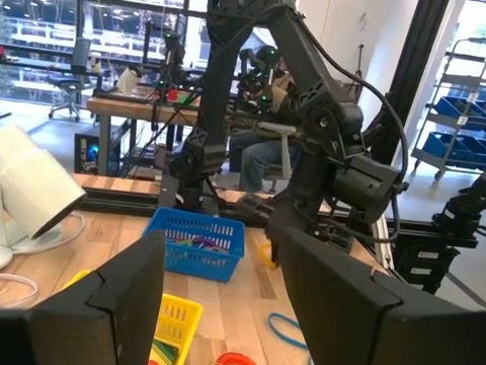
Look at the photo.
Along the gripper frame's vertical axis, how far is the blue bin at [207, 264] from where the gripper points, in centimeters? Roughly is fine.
down 22
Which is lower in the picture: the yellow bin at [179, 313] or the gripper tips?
the yellow bin at [179, 313]
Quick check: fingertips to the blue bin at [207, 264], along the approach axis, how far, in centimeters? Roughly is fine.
32
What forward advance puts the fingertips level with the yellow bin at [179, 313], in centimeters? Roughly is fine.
20
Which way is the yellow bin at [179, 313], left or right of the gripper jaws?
left
